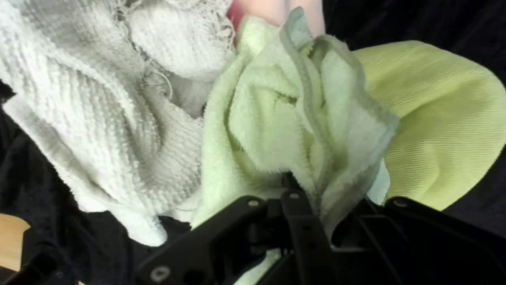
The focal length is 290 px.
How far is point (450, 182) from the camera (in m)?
0.249
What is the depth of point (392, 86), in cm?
25.0
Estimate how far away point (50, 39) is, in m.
0.153
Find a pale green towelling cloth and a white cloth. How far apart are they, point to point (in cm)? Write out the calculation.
Pale green towelling cloth: at (295, 120), depth ≈ 14.5 cm
White cloth: at (116, 137), depth ≈ 17.0 cm
Gap in the image plane ≈ 10.2 cm
Depth gap = 17.0 - 14.5 = 2.5 cm
Distance = √(gap in the image plane² + depth gap²) = √(10.2² + 2.5²) = 10.5 cm
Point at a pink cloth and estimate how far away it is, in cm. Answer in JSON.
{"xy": [267, 12], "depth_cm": 21.5}
